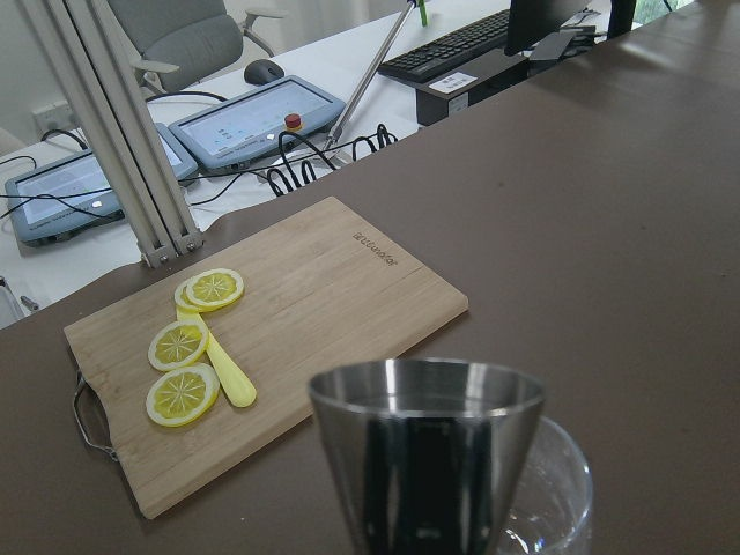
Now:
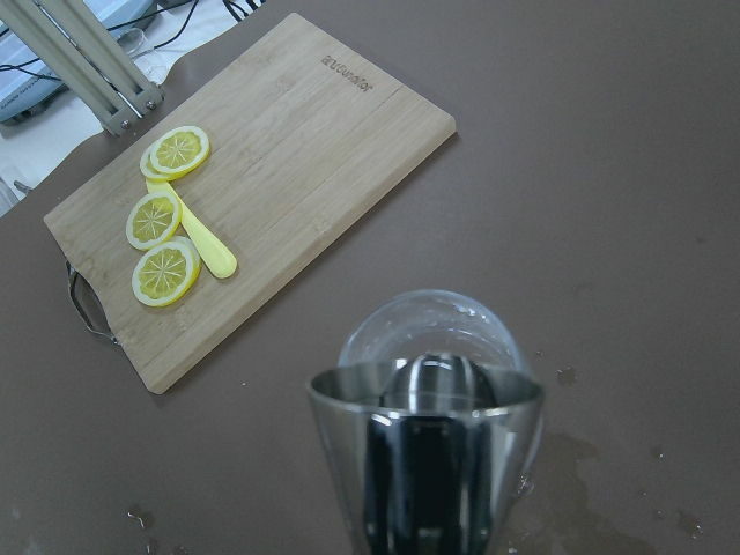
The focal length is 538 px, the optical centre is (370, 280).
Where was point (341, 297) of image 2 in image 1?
hidden
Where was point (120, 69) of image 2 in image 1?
[175, 211]
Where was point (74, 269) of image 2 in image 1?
[84, 381]
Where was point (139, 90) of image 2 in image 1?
[185, 233]
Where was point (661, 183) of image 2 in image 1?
[647, 376]
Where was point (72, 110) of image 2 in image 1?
[97, 243]
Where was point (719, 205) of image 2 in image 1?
[698, 401]
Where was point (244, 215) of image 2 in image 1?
[268, 352]
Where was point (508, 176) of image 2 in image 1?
[513, 352]
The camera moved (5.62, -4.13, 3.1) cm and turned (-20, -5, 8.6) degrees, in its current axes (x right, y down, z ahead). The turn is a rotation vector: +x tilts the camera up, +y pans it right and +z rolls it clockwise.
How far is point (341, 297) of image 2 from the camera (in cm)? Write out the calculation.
Same point in image 1: hidden, so can't triangulate
Estimated depth ~ 42.2 cm
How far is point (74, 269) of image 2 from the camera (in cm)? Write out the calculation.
Same point in image 1: (84, 381)
Lens distortion: small
Corrected for the turn = (84, 381) rotated by (20, 5, -8.6) degrees = (149, 228)
Parallax in x = 149 - 74 = 75 px
Pixels from centre = 149 - 370 = -221 px
Depth = (focal length * move right - pixels from centre * move ahead) / parallax = (538 * 5.62 - (-221) * 3.1) / 75 = (3023.56 - (-685.1)) / 75 = 3708.66 / 75 = 49.4 cm
